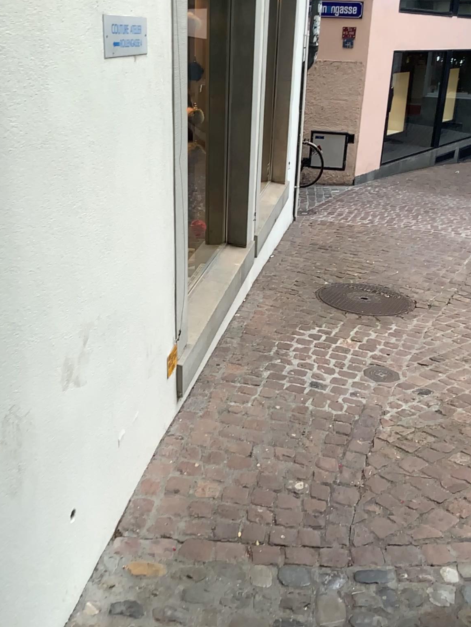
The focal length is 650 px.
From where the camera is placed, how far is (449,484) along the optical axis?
2586 millimetres

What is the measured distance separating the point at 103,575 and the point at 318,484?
93 cm

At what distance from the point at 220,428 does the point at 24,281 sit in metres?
1.67

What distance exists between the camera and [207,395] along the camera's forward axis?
3.22m

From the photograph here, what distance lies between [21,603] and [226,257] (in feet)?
9.66

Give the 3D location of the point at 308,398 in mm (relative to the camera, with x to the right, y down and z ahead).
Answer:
(369, 426, 3270)

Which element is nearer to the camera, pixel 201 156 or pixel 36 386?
pixel 36 386

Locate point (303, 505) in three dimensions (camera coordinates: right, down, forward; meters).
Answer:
(0.26, 0.73, 2.47)

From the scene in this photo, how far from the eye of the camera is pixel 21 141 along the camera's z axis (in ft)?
4.42

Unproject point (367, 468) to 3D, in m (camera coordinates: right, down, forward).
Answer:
(0.55, 0.65, 2.71)

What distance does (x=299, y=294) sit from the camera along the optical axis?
4.77 meters

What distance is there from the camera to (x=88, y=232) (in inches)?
69.9

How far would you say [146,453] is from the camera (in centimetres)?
262

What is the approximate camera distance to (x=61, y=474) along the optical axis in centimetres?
172

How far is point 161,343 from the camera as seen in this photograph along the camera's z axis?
2.74m

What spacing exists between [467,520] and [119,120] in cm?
184

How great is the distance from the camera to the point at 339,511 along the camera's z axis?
8.02 ft

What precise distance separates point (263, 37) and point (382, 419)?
8.10 ft

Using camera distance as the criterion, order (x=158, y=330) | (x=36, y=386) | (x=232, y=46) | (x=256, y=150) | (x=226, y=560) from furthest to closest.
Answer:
(x=256, y=150)
(x=232, y=46)
(x=158, y=330)
(x=226, y=560)
(x=36, y=386)

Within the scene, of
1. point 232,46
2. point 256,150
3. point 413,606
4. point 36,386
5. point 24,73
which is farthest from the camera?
point 256,150

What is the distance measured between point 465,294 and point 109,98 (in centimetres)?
378

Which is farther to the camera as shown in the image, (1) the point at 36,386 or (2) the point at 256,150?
(2) the point at 256,150

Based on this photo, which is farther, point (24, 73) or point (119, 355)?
point (119, 355)
